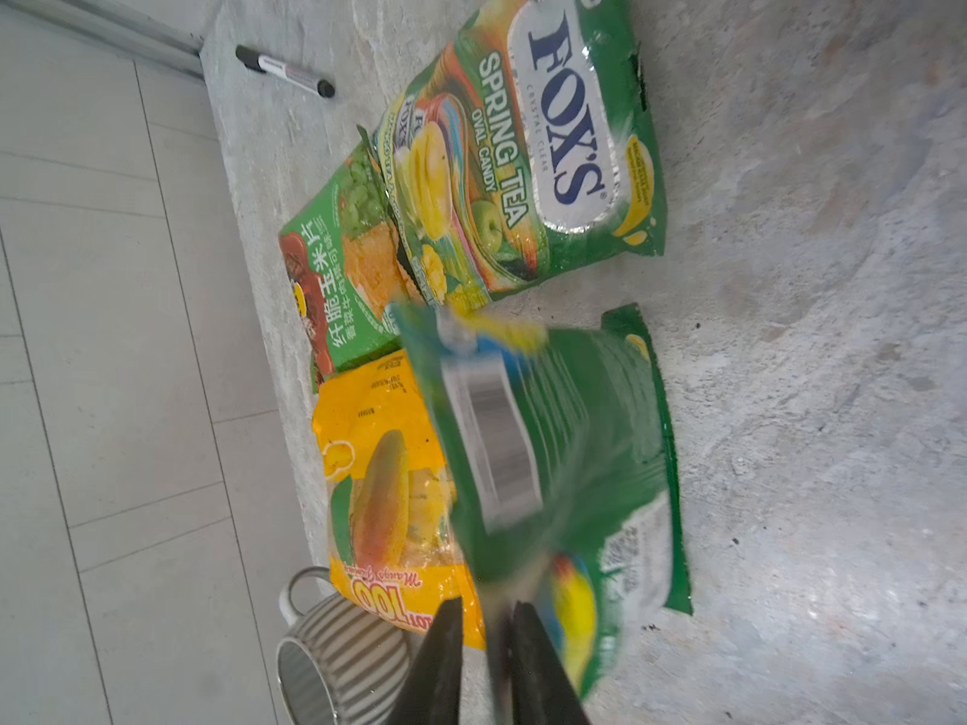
**What is the depth value of the cup in inches? Number only.**
11.5

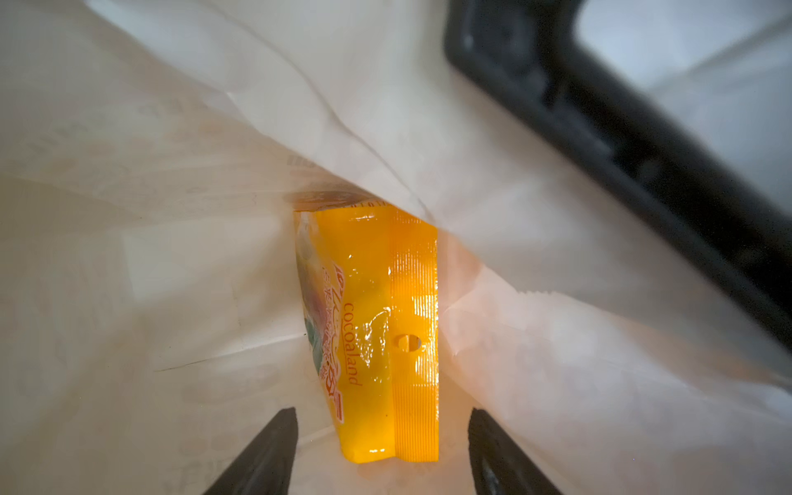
**What is the depth value of the orange-yellow packet in inches? Number only.**
4.9

